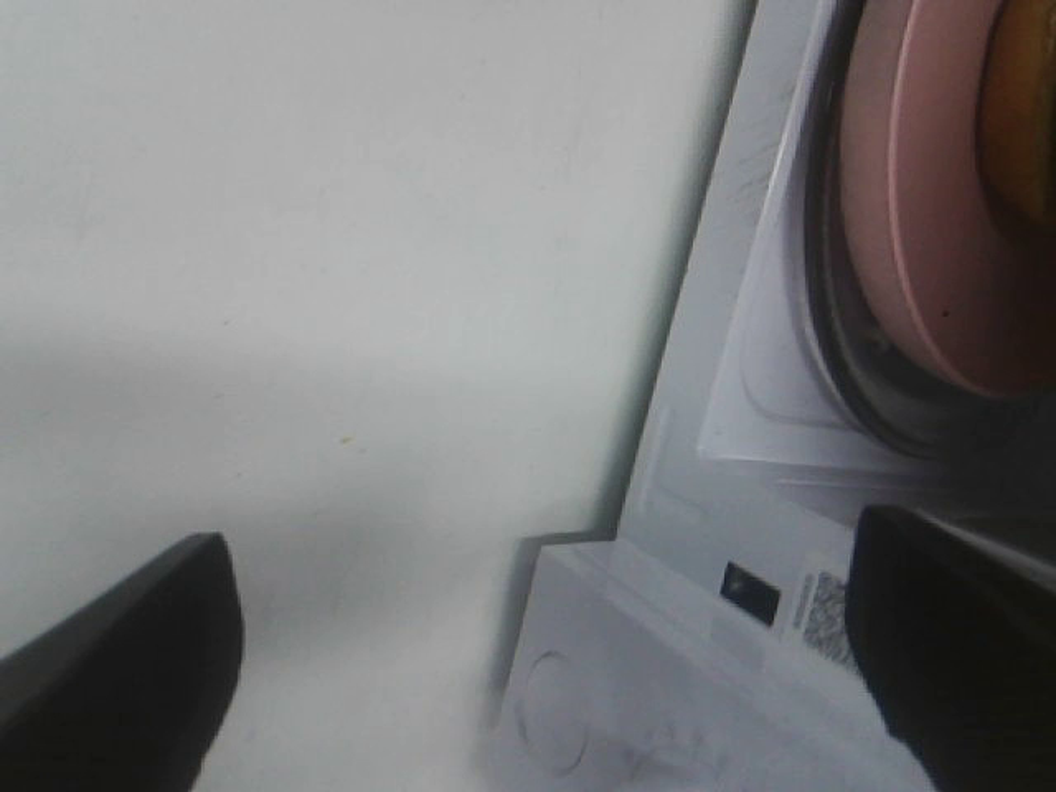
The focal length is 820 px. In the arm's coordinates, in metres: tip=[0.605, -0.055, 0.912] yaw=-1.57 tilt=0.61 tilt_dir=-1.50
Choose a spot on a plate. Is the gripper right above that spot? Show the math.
Plate: pixel (939, 216)
Spot straight below the gripper: (223, 339)
Offset right in the picture ≈ 0.254 m
Offset up in the picture ≈ 0.024 m
Picture right, in the arm's axes = (cos(yaw), sin(yaw)) = (cos(-1.57), sin(-1.57)) = (0.001, -1.000)
Picture up, in the arm's axes = (-sin(yaw), cos(yaw)) = (1.000, 0.001)
Move = offset right * picture right + offset up * picture up = 0.254 * (0.001, -1.000) + 0.024 * (1.000, 0.001) = (0.024, -0.254) m
Goal = tip + move = (0.605, -0.055) + (0.024, -0.254) = (0.629, -0.309) m
Distance to move = sqrt(0.024^2 + (-0.254)^2) = 0.255 m
Lined up (within 0.02 m)? 0.255 >= 0.02, so no
